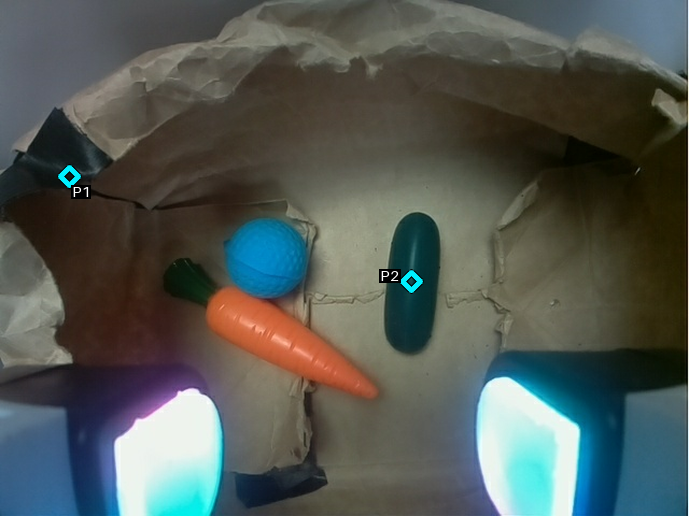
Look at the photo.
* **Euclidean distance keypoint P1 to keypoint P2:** 0.145 m
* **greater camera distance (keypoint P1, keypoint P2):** keypoint P2
